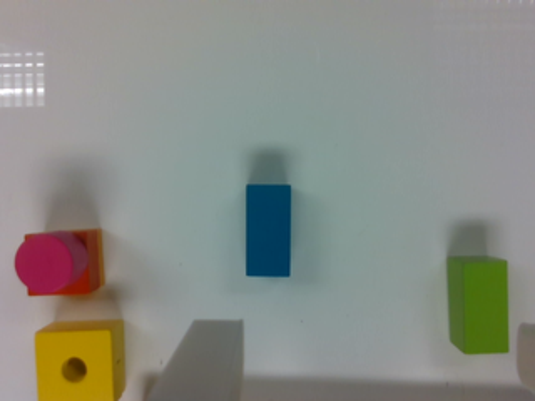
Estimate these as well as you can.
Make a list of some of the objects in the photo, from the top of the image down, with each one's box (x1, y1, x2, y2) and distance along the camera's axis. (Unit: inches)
- blue rectangular block: [246, 184, 291, 277]; 12.9 in
- orange block: [28, 229, 105, 296]; 13.3 in
- pink cylinder: [15, 231, 89, 294]; 12.0 in
- green rectangular block: [448, 257, 510, 354]; 12.8 in
- yellow block with hole: [35, 321, 125, 401]; 13.6 in

